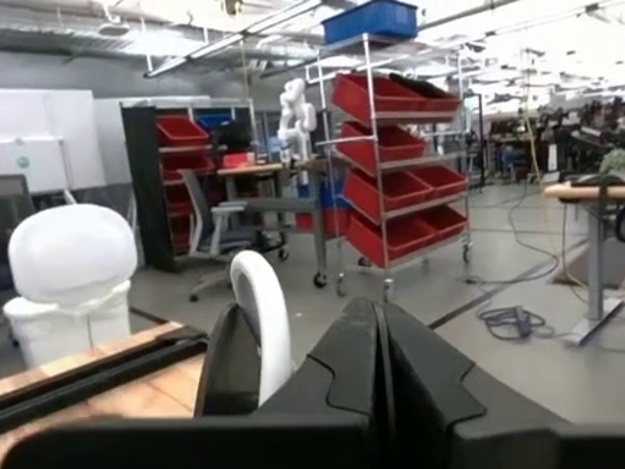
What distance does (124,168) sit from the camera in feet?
15.77

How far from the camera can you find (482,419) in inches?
2.21

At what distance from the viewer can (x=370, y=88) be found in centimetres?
294.4

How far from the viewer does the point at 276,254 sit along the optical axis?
462.7 cm

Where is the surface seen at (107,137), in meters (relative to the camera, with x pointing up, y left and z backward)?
(0.955, 2.020, -4.691)

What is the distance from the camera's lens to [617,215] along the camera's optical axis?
6.820 ft

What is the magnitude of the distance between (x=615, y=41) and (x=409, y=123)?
2.84 metres

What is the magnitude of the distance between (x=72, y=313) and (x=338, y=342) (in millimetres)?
1940

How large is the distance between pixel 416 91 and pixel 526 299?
1625 millimetres

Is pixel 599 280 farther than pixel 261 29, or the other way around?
pixel 261 29

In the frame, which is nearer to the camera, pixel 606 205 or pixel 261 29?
pixel 606 205

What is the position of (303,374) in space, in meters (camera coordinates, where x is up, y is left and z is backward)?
(-0.021, 0.001, -0.069)

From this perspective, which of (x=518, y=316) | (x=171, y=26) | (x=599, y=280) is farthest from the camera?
(x=171, y=26)

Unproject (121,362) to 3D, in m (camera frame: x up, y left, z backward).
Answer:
(-0.188, 0.278, -0.689)

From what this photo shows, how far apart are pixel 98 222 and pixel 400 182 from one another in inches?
83.01

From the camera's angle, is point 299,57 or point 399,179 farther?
point 299,57

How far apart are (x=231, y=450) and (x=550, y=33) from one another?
5.64 metres

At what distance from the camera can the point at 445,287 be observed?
326.4 cm

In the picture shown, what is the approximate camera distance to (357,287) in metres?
3.41

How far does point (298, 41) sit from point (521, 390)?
460.7 cm

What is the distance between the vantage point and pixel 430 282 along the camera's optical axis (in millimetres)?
3446

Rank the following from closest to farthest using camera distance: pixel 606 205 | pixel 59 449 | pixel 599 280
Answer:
pixel 59 449 < pixel 606 205 < pixel 599 280

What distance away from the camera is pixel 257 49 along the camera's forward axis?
17.632 ft
